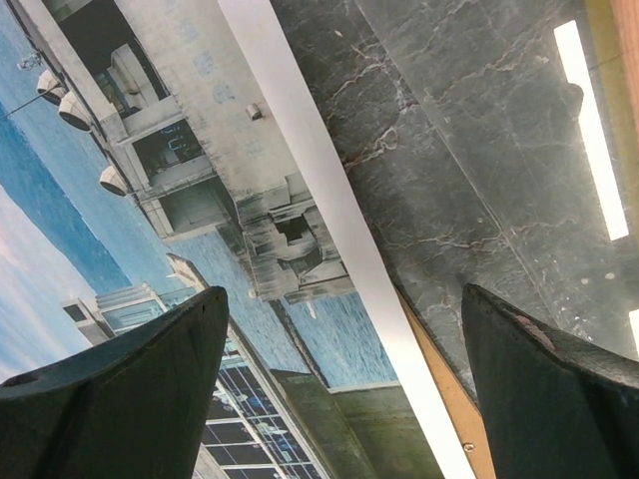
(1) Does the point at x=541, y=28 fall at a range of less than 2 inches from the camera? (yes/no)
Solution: No.
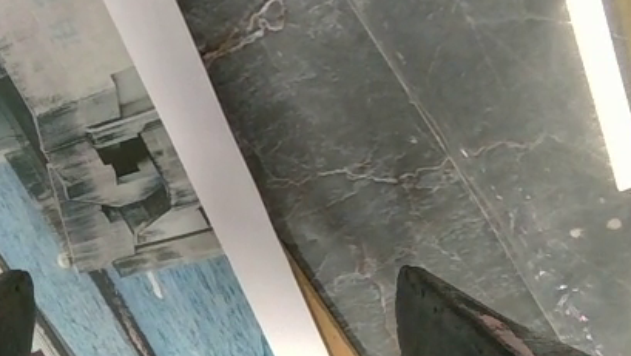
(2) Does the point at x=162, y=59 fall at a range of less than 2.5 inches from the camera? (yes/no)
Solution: No.
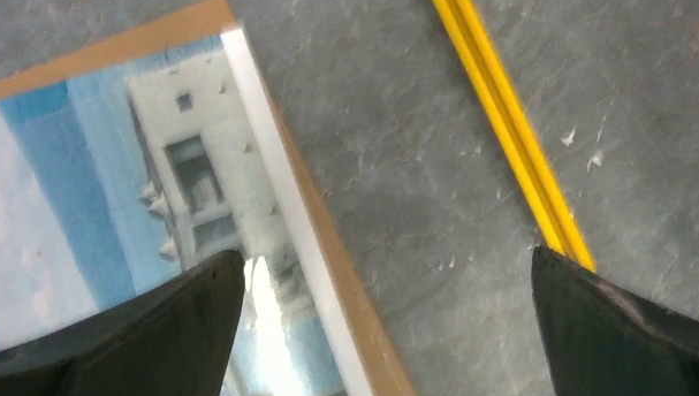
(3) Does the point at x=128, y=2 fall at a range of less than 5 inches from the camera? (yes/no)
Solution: No.
